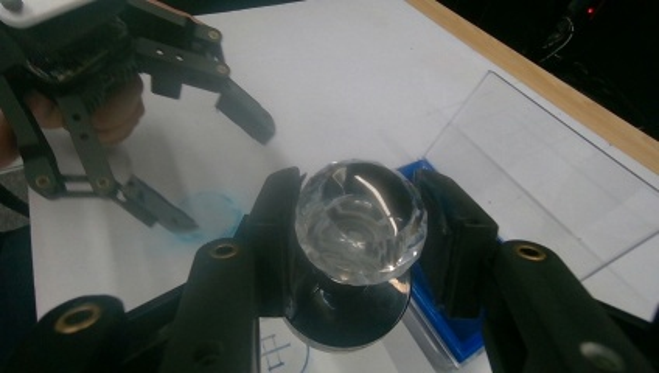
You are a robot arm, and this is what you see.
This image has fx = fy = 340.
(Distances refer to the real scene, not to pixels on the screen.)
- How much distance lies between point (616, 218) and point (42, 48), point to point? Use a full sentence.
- The segment joining point (616, 218) and point (42, 48) has a length of 311 mm.
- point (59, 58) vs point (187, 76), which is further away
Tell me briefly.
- For point (59, 58) versus point (187, 76), the deeper object is point (187, 76).
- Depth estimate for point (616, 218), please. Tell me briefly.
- Point (616, 218) lies at roughly 198 mm from the camera.
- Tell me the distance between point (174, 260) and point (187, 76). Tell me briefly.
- Between point (174, 260) and point (187, 76), the distance is 117 mm.
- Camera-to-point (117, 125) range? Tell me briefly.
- The camera is separated from point (117, 125) by 200 mm.
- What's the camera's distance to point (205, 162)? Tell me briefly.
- The distance between the lens and point (205, 162) is 277 mm.
